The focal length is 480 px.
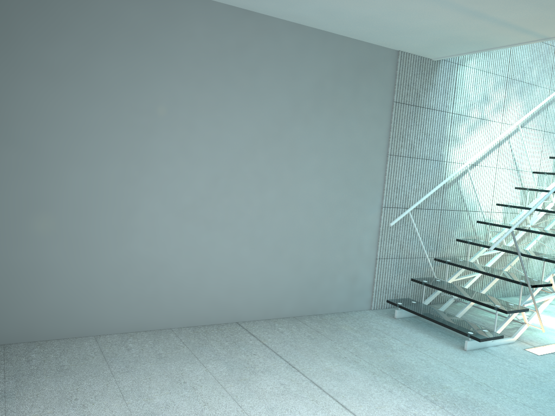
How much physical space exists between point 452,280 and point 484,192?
93 cm

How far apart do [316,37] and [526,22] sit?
1272 millimetres

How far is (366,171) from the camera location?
3.60 m

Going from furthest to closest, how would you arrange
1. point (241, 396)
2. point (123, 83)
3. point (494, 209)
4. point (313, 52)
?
point (494, 209), point (313, 52), point (123, 83), point (241, 396)

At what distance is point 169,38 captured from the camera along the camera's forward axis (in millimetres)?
2769

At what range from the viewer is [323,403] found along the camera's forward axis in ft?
7.19

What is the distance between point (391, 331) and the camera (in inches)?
129

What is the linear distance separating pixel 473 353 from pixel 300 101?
196 centimetres

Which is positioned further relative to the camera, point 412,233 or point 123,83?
point 412,233

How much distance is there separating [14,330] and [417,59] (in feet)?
10.7

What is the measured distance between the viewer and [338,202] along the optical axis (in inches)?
137

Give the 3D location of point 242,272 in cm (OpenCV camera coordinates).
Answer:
(-23, 53, 315)

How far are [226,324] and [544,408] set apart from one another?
1.82m

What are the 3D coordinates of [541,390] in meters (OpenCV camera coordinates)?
(1.40, 1.06, 2.55)

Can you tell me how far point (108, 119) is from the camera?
2645mm

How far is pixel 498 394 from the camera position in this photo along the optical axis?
8.07 ft

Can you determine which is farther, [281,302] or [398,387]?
[281,302]

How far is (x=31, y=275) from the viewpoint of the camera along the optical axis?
253 cm

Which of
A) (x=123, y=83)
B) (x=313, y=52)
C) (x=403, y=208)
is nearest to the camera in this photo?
(x=123, y=83)

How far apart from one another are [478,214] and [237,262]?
92.5 inches

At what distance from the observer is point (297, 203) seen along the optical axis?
331 cm

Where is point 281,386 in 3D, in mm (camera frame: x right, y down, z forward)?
(20, 942, 2318)
